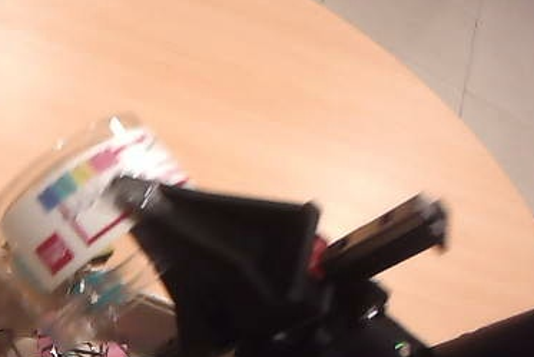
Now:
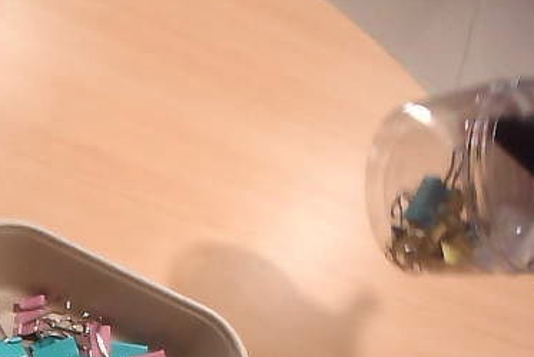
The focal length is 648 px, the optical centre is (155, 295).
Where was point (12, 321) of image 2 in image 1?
[30, 347]
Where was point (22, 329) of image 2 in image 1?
[41, 354]
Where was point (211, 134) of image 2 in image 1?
[216, 147]
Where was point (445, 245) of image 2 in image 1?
moved
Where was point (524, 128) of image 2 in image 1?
moved
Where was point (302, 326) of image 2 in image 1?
hidden
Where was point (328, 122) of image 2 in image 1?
[333, 127]
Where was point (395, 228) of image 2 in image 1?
moved
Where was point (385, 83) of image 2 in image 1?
[388, 84]
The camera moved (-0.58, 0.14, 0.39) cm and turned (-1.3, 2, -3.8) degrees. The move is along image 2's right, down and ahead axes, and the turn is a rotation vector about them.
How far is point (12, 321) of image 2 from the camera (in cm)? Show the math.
Same point in image 1: (30, 347)
Lens distortion: small
Without the rotation = (30, 347) rotated by (1.3, -2, 3.8) degrees = (4, 323)
Disparity in x = 4 - 12 = -8 px, too small to triangulate
Estimated depth ≈ 39.7 cm
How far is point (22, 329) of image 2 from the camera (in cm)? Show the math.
Same point in image 1: (41, 354)
Lens distortion: small
Without the rotation = (41, 354) rotated by (1.3, -2, 3.8) degrees = (15, 331)
Disparity in x = 15 - 22 = -7 px, too small to triangulate
Estimated depth ≈ 39.3 cm
